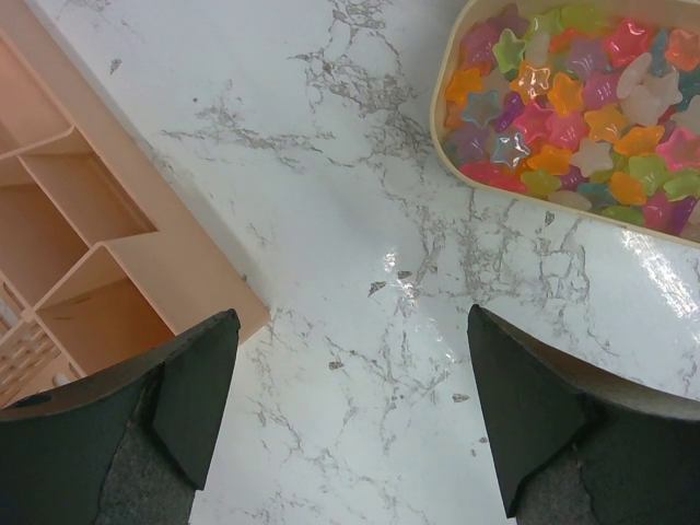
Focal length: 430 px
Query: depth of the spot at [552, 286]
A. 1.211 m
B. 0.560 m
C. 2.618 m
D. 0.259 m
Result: D
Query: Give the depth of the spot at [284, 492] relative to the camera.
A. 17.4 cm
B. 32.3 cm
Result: B
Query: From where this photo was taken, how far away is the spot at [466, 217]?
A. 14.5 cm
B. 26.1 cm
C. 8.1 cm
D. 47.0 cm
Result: B
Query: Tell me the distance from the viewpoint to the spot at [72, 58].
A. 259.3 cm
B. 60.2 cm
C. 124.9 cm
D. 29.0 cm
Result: D
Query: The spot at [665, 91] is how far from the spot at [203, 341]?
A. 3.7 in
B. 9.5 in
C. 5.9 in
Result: B
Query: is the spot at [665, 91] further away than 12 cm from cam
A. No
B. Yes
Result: B
